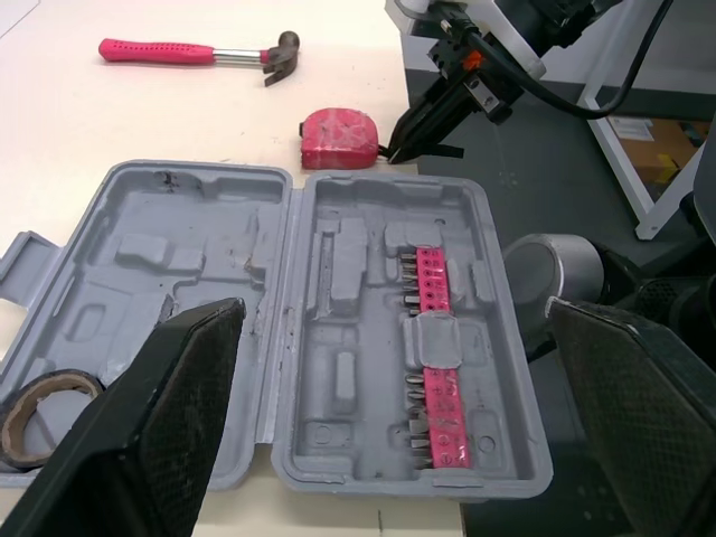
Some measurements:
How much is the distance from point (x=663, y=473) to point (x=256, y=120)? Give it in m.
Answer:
0.364
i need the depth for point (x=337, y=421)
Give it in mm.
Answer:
208
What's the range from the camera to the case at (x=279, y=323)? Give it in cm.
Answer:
22.5
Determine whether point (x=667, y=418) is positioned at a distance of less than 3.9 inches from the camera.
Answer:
yes
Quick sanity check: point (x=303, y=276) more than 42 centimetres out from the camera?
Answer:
no
